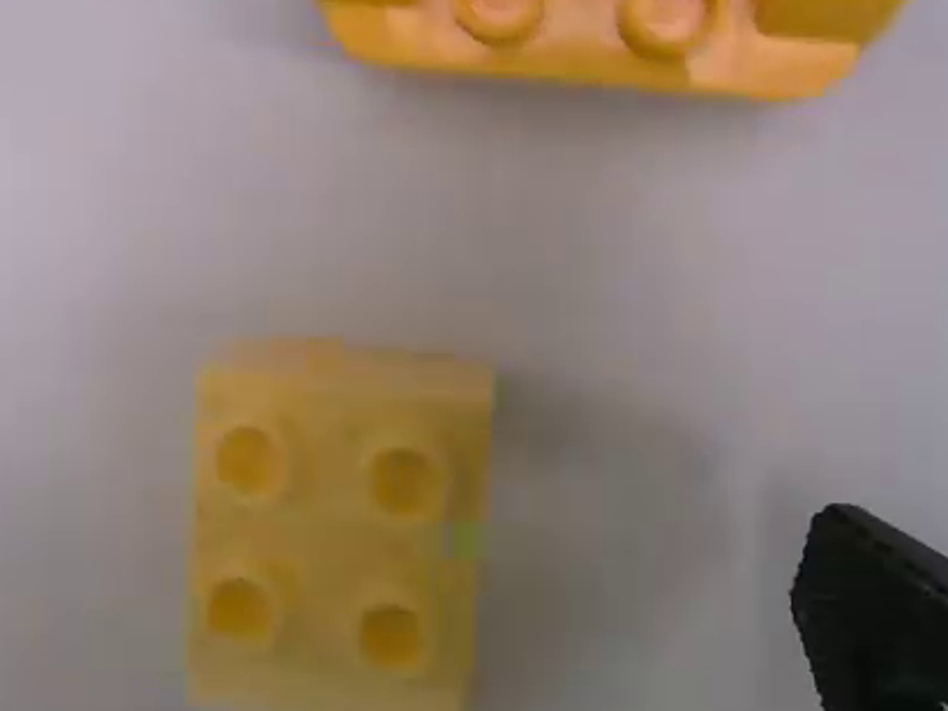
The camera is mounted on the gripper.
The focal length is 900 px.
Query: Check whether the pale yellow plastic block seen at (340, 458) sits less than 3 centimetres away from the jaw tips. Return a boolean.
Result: True
